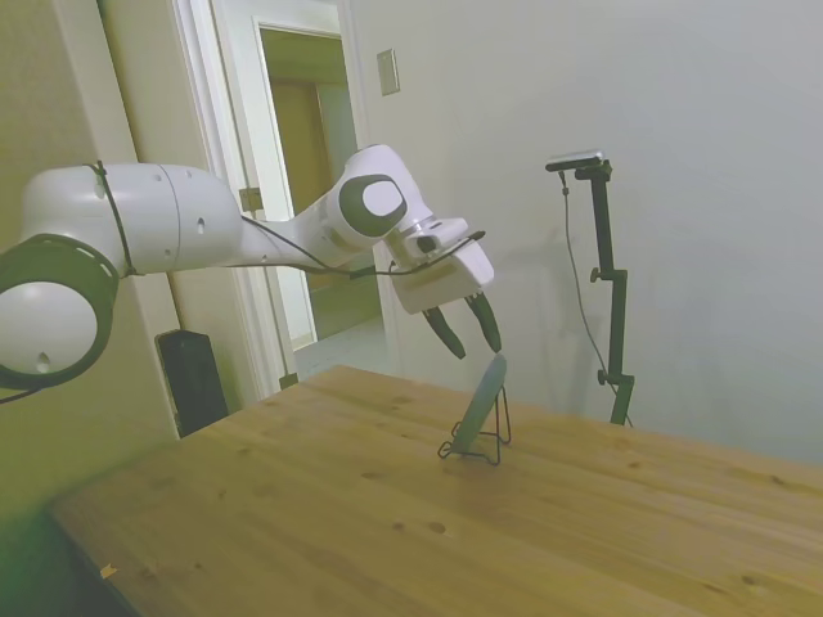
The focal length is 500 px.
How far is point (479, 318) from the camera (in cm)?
73.7
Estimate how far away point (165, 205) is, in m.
0.473
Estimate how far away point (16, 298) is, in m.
0.357
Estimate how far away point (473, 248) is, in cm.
69.9
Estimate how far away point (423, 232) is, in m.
0.721
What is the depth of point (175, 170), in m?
0.496
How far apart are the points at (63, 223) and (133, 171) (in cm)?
7.9
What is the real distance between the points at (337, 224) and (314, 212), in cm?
5.5
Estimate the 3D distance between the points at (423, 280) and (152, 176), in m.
0.409
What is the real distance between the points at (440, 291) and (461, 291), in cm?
4.3
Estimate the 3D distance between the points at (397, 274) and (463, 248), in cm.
15.6
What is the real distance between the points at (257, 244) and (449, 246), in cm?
25.6
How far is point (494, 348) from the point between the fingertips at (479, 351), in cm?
4.9
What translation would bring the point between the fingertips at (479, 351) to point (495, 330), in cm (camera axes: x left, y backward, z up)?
-1.9, 4.3, 3.4
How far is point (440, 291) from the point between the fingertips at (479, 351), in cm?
11.8
